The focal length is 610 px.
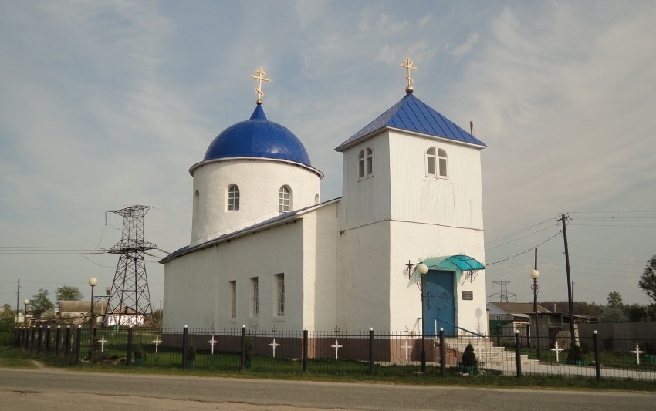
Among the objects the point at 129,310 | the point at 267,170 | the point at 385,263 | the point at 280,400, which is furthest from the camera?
the point at 129,310

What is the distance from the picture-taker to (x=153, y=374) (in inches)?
633

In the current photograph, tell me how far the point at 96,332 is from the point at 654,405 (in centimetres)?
1602

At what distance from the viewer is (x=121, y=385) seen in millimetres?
13398

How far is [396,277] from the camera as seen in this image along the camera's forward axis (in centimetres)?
1833

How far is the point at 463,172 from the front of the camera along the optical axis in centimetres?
2036

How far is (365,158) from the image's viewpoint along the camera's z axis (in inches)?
800

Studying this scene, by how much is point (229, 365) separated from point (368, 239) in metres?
5.74

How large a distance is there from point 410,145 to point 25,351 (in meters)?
18.1

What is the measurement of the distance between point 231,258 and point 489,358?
1179cm

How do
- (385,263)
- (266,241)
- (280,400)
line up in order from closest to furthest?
(280,400) < (385,263) < (266,241)

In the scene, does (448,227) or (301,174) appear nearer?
(448,227)

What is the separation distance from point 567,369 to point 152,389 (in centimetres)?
1113

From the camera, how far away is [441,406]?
10797mm

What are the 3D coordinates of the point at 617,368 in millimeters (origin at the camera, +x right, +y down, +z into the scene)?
(8332, 4704, 17453)

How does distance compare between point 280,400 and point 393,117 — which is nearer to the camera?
point 280,400

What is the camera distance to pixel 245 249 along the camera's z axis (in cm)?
2422

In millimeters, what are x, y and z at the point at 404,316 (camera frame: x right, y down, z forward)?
(2315, 3350, 18297)

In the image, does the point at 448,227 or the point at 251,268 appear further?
the point at 251,268

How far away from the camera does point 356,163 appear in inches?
818

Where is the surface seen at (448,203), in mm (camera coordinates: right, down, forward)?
(3920, -76, 19828)

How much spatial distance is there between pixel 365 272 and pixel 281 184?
10293mm

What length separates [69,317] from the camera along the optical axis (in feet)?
173
